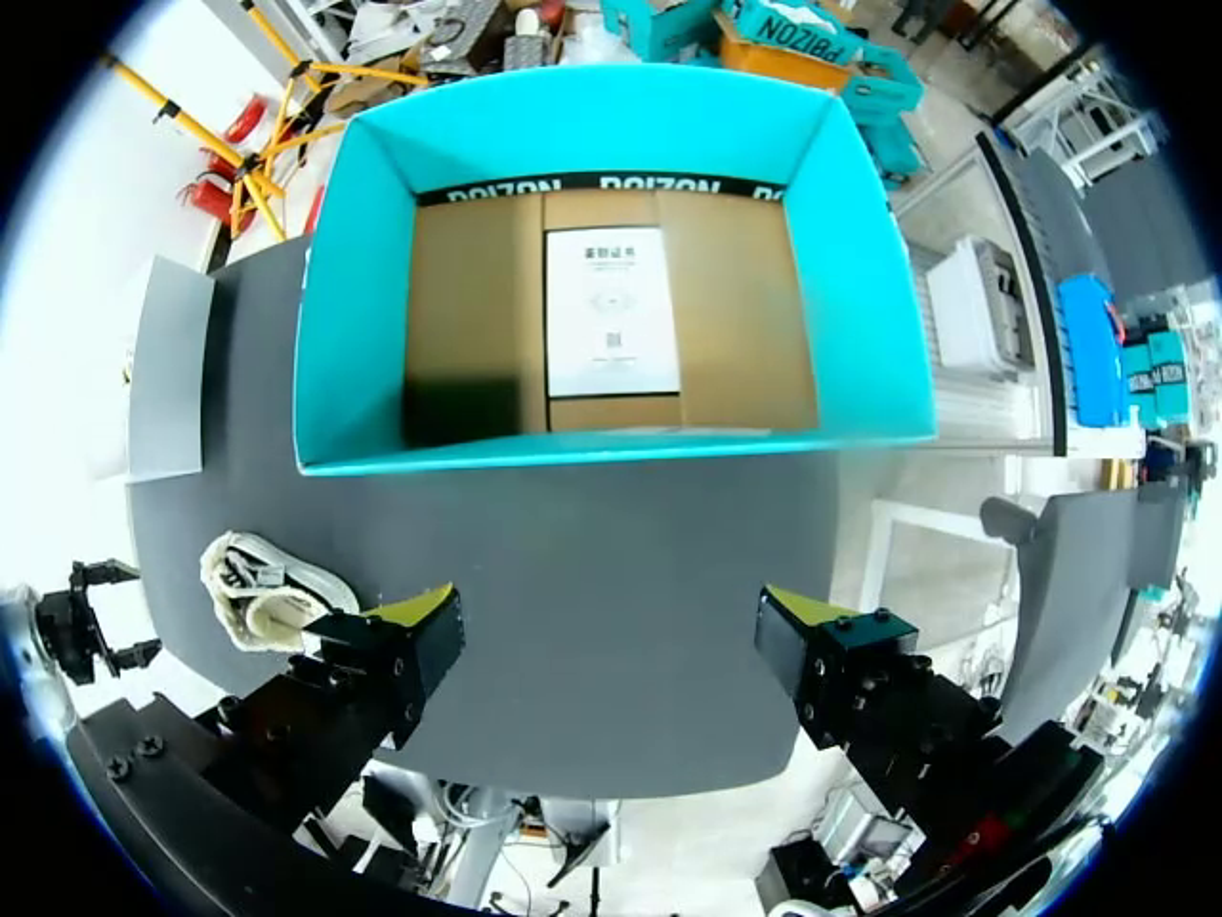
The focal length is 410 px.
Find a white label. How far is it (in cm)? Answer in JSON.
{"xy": [613, 344], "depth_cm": 34.7}
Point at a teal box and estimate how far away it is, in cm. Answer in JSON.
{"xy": [663, 119], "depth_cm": 24.3}
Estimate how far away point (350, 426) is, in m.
0.25
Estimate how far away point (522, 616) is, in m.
0.35
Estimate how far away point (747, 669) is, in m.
0.35
